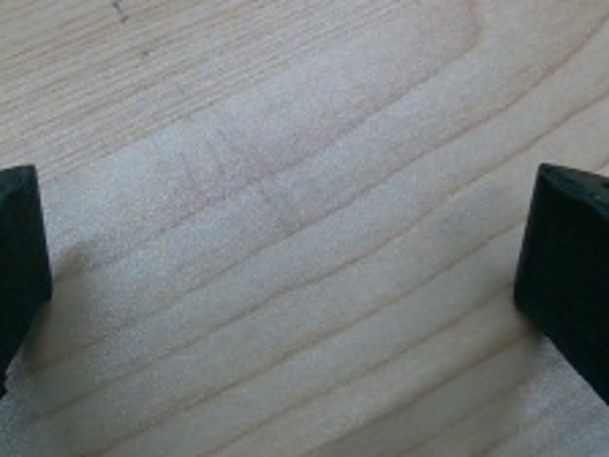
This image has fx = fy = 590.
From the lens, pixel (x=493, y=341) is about 10.3cm away.
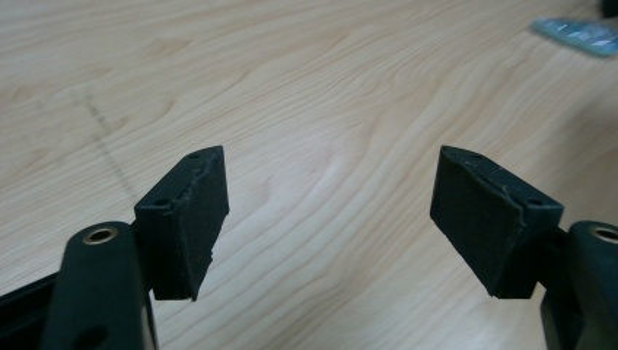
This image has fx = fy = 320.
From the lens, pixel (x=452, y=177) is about 9.6cm away.
